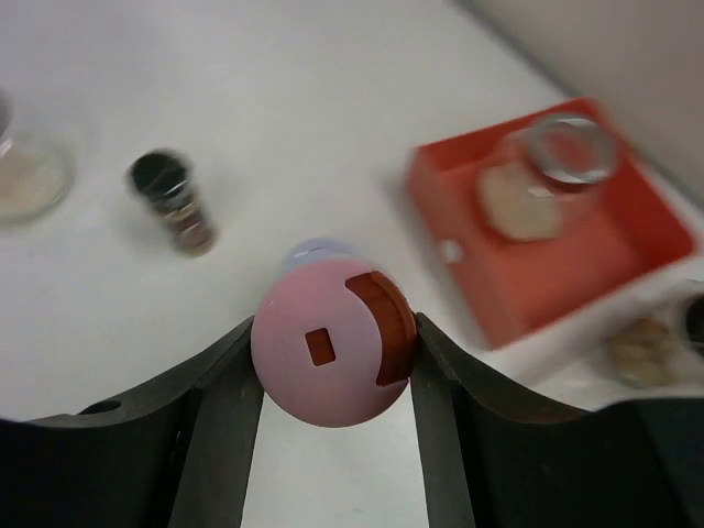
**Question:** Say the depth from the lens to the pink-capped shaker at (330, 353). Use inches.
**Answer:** ~4.7in

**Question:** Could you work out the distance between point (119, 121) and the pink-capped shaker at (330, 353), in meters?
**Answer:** ~0.419m

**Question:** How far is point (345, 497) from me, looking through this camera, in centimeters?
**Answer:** ~32.4cm

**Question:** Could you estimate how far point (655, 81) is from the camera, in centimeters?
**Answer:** ~44.6cm

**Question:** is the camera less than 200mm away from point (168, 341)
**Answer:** No

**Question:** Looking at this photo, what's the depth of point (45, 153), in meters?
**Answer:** ~0.407m

